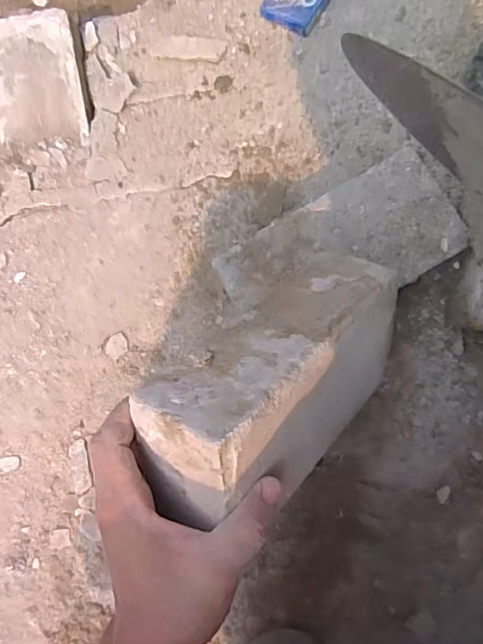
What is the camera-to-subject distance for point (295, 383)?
266 mm

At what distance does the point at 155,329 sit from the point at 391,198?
262 mm

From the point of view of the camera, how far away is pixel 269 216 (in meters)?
0.52

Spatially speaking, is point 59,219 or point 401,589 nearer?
point 401,589

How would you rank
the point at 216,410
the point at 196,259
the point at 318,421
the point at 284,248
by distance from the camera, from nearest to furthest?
the point at 216,410, the point at 318,421, the point at 284,248, the point at 196,259

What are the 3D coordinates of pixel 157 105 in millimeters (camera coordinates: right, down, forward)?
(-93, -239, 543)

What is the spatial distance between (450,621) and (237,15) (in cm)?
64.8

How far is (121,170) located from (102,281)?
124 mm

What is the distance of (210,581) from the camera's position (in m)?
0.24

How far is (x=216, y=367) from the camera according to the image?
10.64 inches

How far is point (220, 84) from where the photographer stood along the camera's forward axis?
1.753ft

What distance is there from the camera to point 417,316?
19.29 inches

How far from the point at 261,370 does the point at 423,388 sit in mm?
277

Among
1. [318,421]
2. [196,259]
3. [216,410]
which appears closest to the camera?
[216,410]

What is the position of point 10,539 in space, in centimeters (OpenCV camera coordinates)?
(-23.1, 21.8, 48.4)

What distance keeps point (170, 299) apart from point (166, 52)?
27.6 centimetres

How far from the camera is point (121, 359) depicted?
0.50m

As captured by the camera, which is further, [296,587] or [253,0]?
[253,0]

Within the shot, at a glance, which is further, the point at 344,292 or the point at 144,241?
the point at 144,241

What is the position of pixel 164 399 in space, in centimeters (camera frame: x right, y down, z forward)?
(-4.0, 4.0, 25.0)

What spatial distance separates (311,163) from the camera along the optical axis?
51.8cm

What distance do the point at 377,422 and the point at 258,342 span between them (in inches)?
9.73

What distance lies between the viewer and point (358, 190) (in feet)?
1.47
